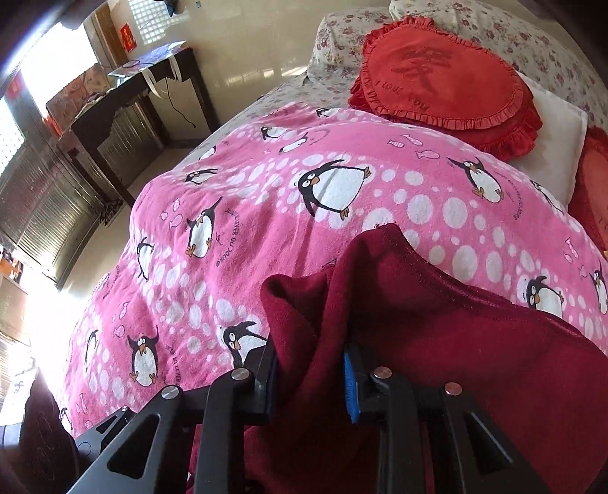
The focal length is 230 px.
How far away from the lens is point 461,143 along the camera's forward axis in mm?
175

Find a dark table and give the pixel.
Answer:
(125, 99)

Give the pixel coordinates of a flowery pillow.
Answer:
(341, 41)

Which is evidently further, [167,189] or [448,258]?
[167,189]

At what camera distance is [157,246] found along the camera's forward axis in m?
0.220

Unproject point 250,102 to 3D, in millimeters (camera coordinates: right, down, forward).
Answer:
(-326, -994, 1104)

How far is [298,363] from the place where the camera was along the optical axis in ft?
0.287

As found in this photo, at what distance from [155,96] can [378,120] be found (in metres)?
1.987

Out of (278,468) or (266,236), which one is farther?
(266,236)

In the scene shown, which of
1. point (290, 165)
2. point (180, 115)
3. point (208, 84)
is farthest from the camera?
point (180, 115)

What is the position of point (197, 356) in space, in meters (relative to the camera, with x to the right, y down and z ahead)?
(-0.088, 0.070, 0.167)

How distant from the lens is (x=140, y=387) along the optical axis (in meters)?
0.155

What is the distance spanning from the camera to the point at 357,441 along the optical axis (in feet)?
0.290

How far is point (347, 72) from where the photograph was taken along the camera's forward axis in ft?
1.598

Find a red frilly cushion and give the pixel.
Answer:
[444, 76]

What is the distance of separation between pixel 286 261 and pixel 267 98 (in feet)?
1.990

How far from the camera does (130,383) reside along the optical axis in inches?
6.14

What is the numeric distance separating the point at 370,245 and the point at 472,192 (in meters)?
0.098

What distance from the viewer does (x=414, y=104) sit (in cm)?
32.0

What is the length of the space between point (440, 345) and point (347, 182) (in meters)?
0.121
